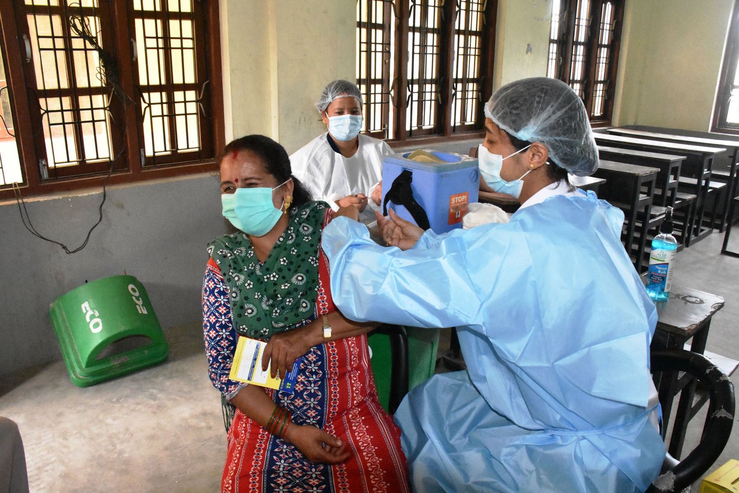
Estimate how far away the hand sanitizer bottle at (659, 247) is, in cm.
200.4
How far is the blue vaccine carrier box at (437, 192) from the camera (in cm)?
143.6
